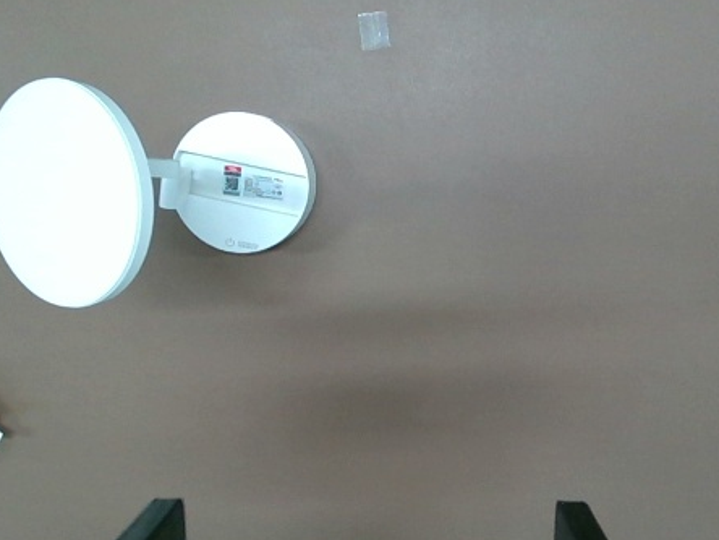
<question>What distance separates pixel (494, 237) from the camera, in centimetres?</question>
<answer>Depth: 55.1 centimetres.</answer>
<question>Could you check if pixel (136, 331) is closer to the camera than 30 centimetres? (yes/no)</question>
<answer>no</answer>
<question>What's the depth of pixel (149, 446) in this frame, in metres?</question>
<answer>I'd say 0.613 metres.</answer>
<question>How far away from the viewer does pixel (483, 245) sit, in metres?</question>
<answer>Close to 0.553 metres.</answer>
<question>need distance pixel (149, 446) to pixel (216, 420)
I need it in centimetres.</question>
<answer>roughly 7.1 centimetres</answer>
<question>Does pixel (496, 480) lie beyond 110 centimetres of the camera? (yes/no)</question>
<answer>no</answer>
